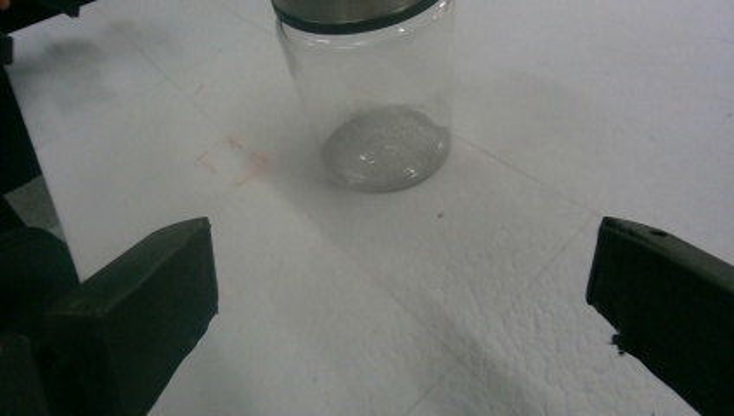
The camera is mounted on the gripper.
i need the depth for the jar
about 14.8 centimetres

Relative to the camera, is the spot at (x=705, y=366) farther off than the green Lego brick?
I can't spot any green Lego brick.

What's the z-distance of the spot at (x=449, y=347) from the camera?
about 14.3 centimetres

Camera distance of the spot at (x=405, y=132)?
about 16.8 centimetres

